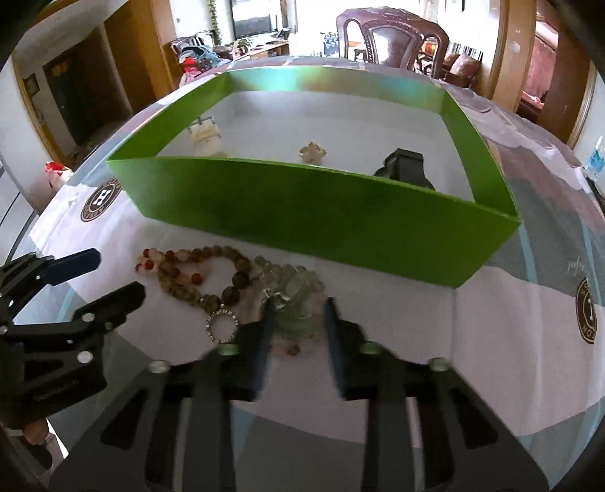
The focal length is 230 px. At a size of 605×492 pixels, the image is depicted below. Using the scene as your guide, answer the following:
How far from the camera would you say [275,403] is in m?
0.106

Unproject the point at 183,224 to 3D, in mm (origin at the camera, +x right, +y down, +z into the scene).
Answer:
(-94, -18, 174)

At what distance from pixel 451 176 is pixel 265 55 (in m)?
4.330

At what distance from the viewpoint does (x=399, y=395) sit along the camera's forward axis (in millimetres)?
53

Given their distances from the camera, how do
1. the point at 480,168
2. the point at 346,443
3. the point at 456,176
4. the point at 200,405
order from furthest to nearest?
the point at 456,176, the point at 480,168, the point at 346,443, the point at 200,405

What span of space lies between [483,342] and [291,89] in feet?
1.040

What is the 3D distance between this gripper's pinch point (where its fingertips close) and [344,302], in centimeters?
2.8

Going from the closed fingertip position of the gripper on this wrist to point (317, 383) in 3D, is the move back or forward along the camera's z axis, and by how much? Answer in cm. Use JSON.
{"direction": "back", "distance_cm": 1.8}

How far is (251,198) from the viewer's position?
12.1 centimetres

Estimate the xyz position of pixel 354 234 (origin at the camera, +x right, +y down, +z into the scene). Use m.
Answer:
(0.029, -0.006, 0.122)

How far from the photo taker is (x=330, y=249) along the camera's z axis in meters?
0.141

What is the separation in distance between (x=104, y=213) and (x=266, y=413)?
10.63 inches

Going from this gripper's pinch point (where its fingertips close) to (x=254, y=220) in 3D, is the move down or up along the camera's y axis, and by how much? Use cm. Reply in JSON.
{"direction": "up", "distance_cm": 5.2}

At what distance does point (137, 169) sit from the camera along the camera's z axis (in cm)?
12.7

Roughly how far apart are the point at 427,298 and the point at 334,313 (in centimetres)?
7.3

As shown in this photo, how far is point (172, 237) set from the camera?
17.4 cm

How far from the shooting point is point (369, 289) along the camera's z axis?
14.0 cm

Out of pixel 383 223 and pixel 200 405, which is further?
pixel 383 223

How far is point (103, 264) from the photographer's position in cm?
16.3

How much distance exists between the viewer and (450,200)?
0.081 m

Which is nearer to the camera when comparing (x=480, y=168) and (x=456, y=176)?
(x=480, y=168)

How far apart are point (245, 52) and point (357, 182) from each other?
13.112ft

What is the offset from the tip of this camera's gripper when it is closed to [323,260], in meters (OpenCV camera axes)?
(0.015, -0.027, 0.024)

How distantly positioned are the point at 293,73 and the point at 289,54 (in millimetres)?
4894

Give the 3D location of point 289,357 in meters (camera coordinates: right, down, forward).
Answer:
(-0.005, 0.062, 0.120)

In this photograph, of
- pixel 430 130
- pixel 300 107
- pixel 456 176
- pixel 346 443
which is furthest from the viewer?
pixel 300 107

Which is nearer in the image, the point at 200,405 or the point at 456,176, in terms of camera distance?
the point at 200,405
